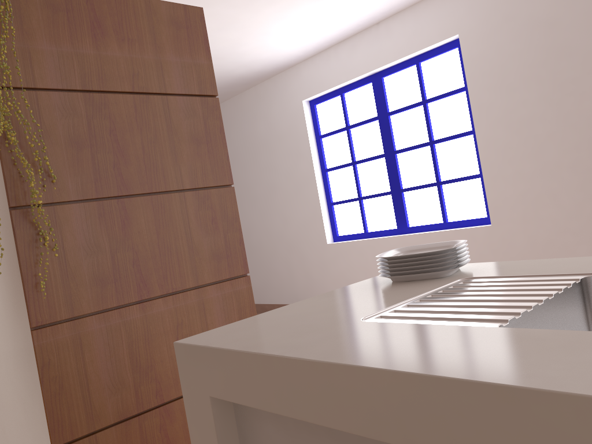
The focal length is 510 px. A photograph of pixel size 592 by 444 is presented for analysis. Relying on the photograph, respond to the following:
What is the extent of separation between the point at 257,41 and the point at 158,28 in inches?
88.2

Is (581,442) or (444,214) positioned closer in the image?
(581,442)

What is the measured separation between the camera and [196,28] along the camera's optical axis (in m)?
2.23

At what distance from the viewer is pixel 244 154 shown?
584 centimetres

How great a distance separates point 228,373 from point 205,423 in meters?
0.16

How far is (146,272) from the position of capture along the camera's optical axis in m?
1.96

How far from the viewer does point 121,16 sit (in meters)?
2.01

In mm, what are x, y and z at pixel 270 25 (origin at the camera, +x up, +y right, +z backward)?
(1502, -197, -3925)

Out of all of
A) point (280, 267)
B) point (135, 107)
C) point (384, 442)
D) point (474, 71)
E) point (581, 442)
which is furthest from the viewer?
point (280, 267)

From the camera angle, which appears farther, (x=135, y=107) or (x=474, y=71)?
(x=474, y=71)

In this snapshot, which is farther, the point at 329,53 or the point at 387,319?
the point at 329,53

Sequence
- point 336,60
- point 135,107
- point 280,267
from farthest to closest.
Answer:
1. point 280,267
2. point 336,60
3. point 135,107

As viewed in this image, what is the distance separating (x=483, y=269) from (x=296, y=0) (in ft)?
9.32

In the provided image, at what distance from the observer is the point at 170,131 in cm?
209

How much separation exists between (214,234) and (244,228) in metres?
3.85

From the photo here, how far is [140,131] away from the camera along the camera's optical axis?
2005mm

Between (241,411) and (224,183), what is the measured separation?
1.37 m

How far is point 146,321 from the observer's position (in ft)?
6.34

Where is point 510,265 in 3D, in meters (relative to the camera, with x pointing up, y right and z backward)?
(-0.11, 0.54, -1.29)

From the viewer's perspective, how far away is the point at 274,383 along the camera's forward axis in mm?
825

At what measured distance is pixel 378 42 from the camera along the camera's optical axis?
430 cm

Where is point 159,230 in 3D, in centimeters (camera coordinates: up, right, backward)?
(-4, -54, -201)

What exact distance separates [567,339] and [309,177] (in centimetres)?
452
